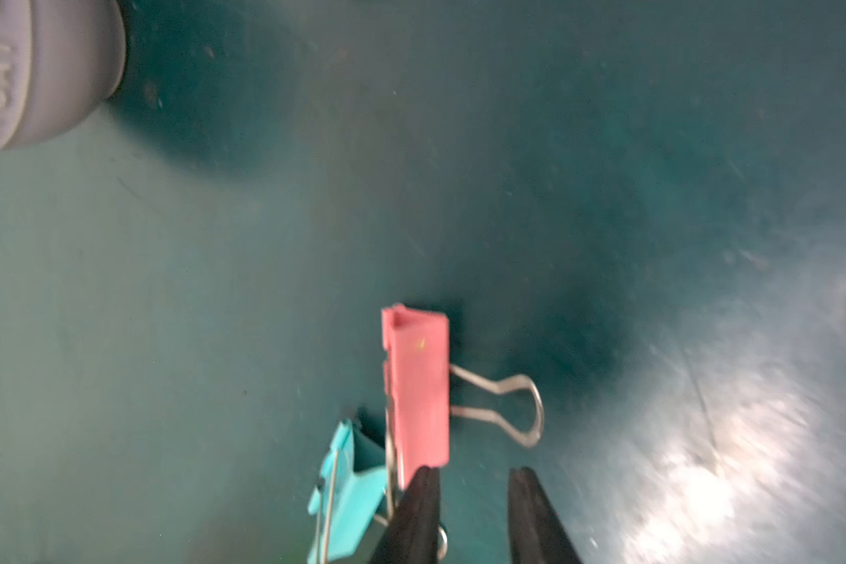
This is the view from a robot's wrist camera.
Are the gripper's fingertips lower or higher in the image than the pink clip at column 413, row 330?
Lower

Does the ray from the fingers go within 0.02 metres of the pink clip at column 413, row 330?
No

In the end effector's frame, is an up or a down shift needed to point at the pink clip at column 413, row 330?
up

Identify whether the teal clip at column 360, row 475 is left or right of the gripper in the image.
left

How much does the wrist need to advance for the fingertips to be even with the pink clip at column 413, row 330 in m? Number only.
0.034

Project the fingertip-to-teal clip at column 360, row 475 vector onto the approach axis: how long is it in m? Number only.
0.027

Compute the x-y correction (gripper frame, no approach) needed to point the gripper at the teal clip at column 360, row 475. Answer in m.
left: 0.041, down: 0.030

